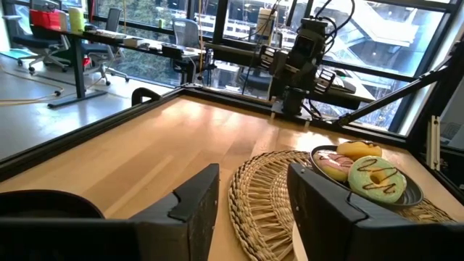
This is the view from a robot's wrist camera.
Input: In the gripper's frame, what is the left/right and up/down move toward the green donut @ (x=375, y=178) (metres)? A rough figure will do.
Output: The alignment correction needed for the green donut @ (x=375, y=178) in the gripper frame is 0.22 m right and 0.15 m down.
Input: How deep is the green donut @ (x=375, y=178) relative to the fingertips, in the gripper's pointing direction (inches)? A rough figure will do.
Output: 9 in along the approach axis.
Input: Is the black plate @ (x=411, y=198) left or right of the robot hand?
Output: Right, that's it.
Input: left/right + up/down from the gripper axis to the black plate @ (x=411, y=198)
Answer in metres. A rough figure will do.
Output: The alignment correction needed for the black plate @ (x=411, y=198) in gripper coordinates is 0.29 m right and 0.18 m down.
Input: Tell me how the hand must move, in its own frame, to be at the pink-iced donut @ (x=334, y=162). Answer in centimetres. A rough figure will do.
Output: Go 17 cm right, 14 cm down and 29 cm forward.
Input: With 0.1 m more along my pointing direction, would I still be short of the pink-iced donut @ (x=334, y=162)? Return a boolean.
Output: true
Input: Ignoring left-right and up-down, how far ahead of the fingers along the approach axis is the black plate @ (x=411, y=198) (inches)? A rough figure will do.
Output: Approximately 9 in.
